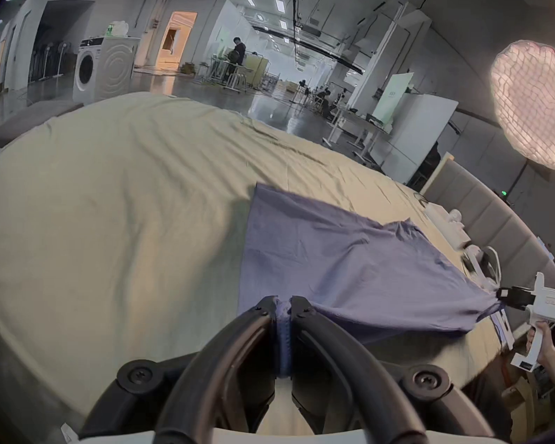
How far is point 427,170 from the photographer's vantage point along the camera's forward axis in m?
3.355

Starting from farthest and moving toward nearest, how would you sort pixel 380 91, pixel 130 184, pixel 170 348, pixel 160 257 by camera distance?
pixel 380 91 → pixel 130 184 → pixel 160 257 → pixel 170 348

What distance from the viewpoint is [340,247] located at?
36.1cm

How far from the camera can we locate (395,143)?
10.328 ft

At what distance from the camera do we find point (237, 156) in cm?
52.8

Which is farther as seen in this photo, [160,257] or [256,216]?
[256,216]

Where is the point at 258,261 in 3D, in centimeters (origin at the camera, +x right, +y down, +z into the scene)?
(-2.8, 5.8, 28.5)

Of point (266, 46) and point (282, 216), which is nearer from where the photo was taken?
point (282, 216)

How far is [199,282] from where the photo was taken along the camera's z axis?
0.233m

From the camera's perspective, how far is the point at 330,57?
5.184 meters

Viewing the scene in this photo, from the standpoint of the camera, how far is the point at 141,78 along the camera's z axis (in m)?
3.207

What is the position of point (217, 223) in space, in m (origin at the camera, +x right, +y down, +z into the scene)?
(-0.099, 0.004, 0.317)

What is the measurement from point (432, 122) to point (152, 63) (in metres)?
8.021

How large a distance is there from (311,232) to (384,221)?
346mm

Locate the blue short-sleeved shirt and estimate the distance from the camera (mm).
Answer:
[348,263], 325 mm

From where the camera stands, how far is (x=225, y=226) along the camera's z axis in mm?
320

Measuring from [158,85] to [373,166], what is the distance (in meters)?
4.741

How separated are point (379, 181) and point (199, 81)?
18.863 ft
